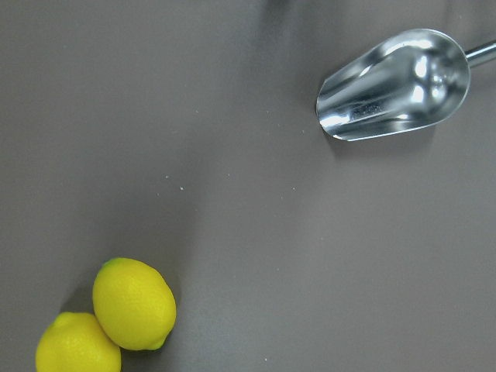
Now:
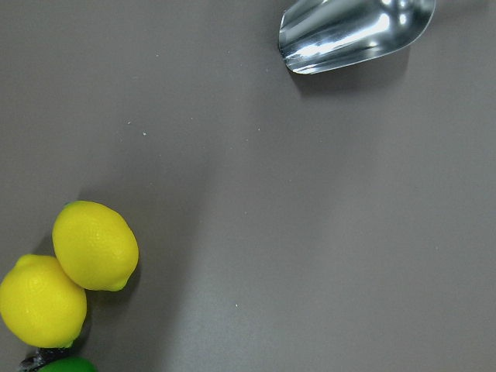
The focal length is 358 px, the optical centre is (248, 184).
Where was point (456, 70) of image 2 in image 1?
[477, 141]
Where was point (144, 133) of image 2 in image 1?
[181, 188]
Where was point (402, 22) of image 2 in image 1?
[435, 95]
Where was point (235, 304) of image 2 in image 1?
[264, 359]
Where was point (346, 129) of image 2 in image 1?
[375, 192]
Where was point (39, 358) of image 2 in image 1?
out of view
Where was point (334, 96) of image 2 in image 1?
[365, 160]
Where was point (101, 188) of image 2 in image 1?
[136, 241]
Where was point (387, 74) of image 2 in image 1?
[414, 140]
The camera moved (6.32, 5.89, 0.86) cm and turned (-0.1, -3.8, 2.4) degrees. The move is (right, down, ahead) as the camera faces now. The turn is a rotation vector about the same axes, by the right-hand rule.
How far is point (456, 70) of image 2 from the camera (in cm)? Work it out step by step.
Match in image 1: (477, 141)
Lens distortion: small
Corrected for the turn = (477, 141) rotated by (0.1, 3.8, -2.4) degrees = (510, 128)
Disparity in y = 128 − 70 = 58 px
Pixels from centre = 128 − 184 = -56 px
Depth = (focal length × move down − pixels from centre × move ahead) ÷ disparity = (358 × 5.89 − (-56) × 0.86) ÷ 58 = (2108.62 − (-48.16)) ÷ 58 = 2156.78 ÷ 58 = 37.2 cm
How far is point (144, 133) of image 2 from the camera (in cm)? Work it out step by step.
Match in image 1: (181, 188)
Lens distortion: small
Corrected for the turn = (181, 188) rotated by (0.1, 3.8, -2.4) degrees = (206, 190)
Disparity in x = 206 − 144 = 62 px
Pixels from centre = 206 − 248 = -42 px
Depth = (focal length × move right − pixels from centre × move ahead) ÷ disparity = (358 × 6.32 − (-42) × 0.86) ÷ 62 = (2262.56 − (-36.12)) ÷ 62 = 2298.68 ÷ 62 = 37.1 cm
